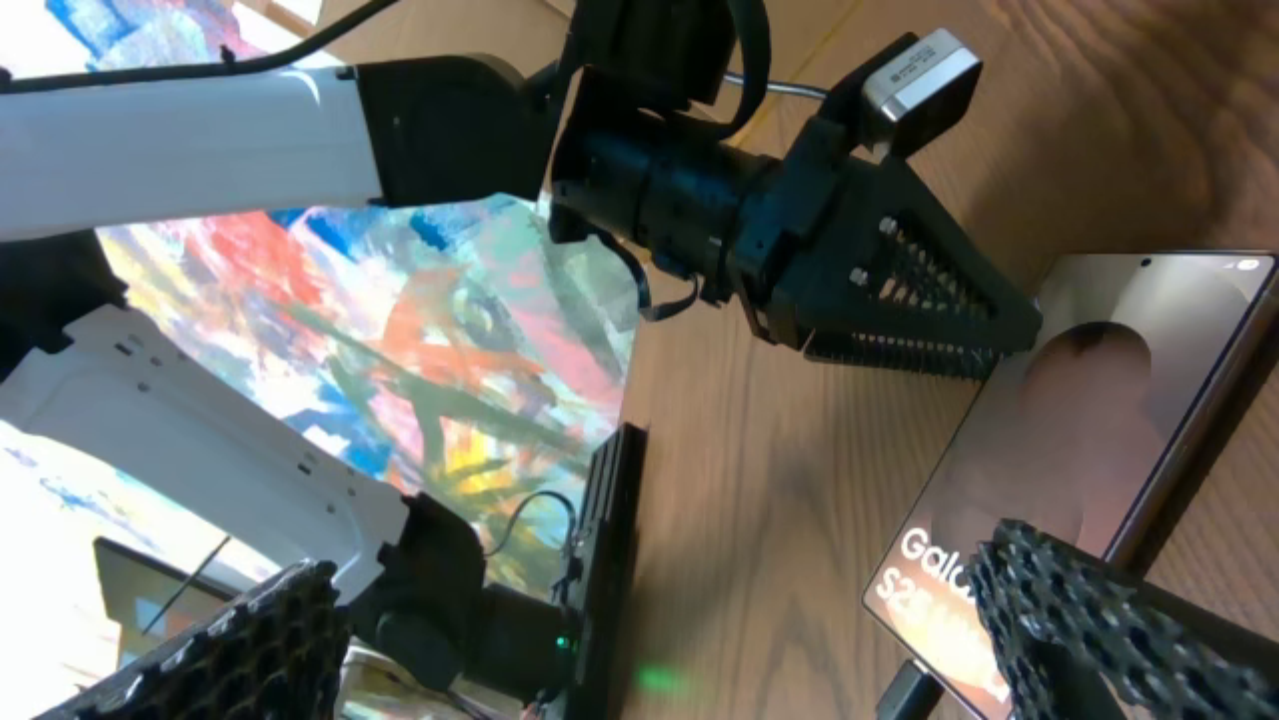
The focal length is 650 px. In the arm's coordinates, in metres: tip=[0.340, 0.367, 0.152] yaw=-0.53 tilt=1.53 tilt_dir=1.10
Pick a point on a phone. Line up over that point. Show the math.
Phone: at (1094, 407)
Where the gripper would land: below the image
Error right in the image ≈ 0.057 m
Error up in the image ≈ 0.114 m
Image right, in the arm's axes = (cos(yaw), sin(yaw)) = (cos(-0.53), sin(-0.53)) = (0.863, -0.506)
Image up, in the arm's axes = (-sin(yaw), cos(yaw)) = (0.506, 0.863)
Move = error right × image right + error up × image up = 0.057 × (0.863, -0.506) + 0.114 × (0.506, 0.863) = (0.107, 0.070) m
Goal = tip + move = (0.340, 0.367) + (0.107, 0.070) = (0.447, 0.437) m
Length of the move = √(0.107² + 0.070²) = 0.128 m
Lined up to begin with (within 0.02 m)? 0.128 ≥ 0.02, so no
